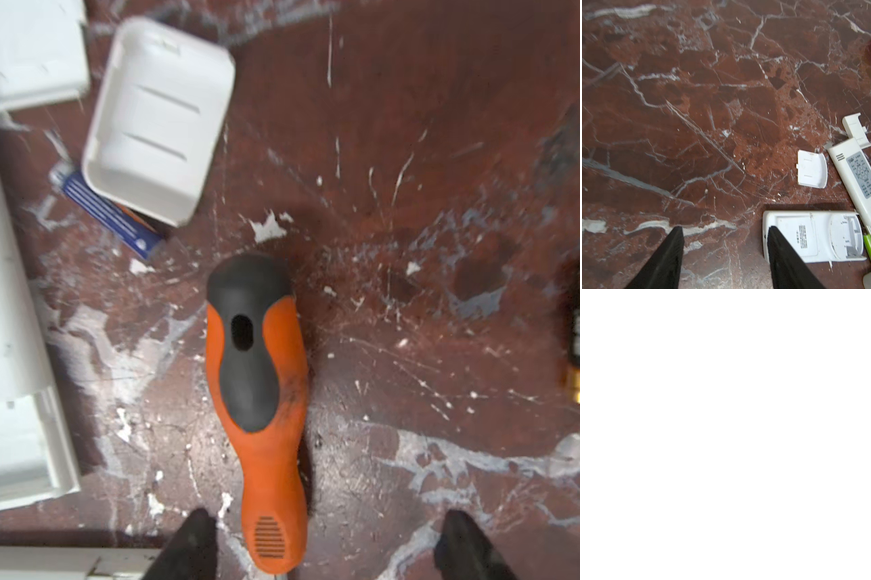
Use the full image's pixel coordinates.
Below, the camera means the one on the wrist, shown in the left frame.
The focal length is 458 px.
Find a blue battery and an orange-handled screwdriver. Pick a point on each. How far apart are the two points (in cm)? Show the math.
Blue battery: pixel (111, 213), depth ≈ 15.7 cm
Orange-handled screwdriver: pixel (258, 395), depth ≈ 13.4 cm
Gap across the image ≈ 7.5 cm
Depth gap = 15.7 - 13.4 = 2.3 cm
Straight-line distance = √(gap across the image² + depth gap²) = √(7.5² + 2.3²) = 7.8 cm
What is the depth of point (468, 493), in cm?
16.5
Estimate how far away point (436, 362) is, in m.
0.160
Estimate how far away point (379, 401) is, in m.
0.164
